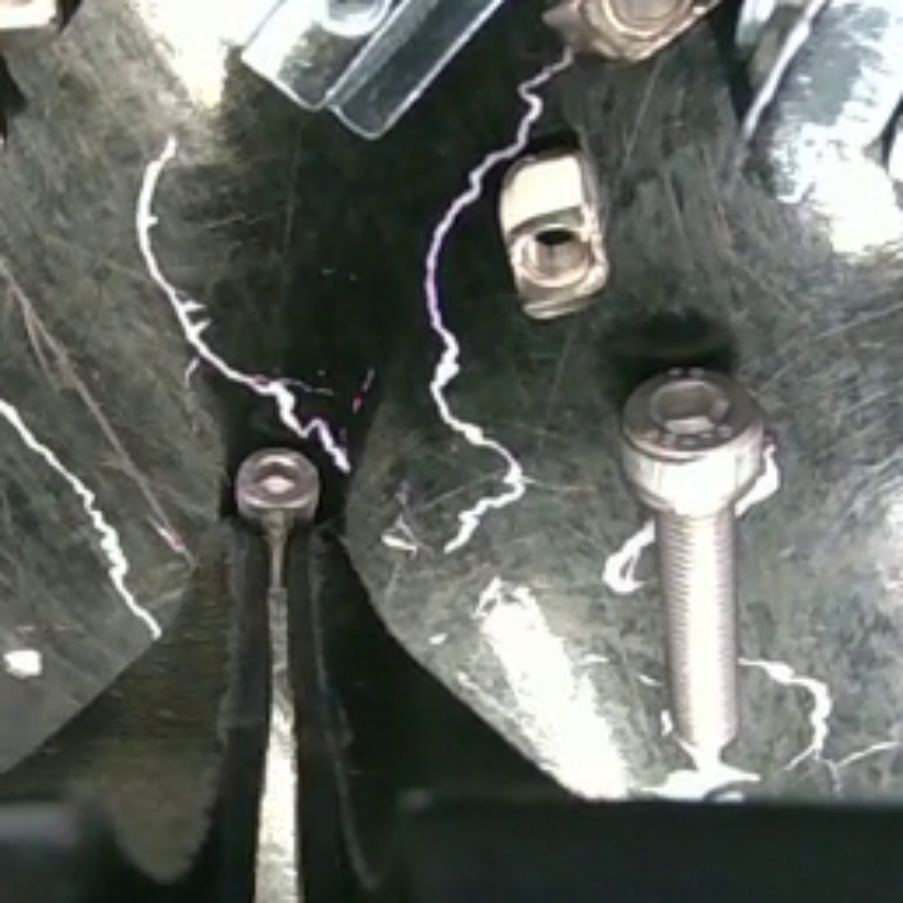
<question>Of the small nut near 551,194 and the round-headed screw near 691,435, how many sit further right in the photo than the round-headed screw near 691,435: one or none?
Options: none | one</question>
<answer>none</answer>
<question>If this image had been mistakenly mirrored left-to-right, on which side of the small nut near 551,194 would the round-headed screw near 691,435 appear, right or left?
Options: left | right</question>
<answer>left</answer>
